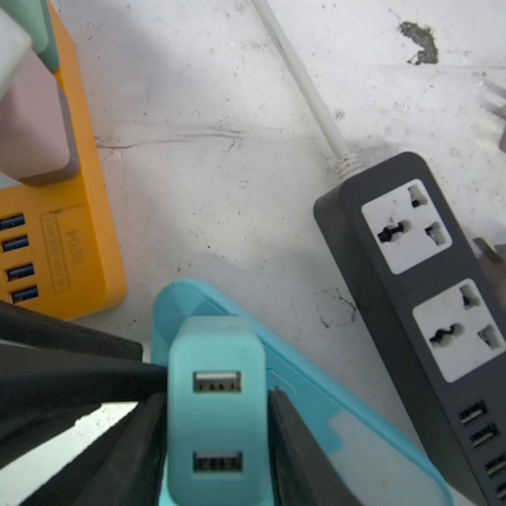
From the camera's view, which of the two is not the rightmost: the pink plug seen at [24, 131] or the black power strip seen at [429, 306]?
the pink plug
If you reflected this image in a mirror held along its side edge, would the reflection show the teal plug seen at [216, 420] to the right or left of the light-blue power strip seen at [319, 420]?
right
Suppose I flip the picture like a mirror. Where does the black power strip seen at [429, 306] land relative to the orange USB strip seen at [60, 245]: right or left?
left
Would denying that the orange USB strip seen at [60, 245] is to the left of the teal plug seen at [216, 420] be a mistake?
yes
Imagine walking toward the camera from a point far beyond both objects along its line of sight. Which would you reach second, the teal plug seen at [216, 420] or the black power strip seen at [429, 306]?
the teal plug
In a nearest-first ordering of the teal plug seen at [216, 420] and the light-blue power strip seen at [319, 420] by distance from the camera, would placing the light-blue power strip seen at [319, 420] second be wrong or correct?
correct
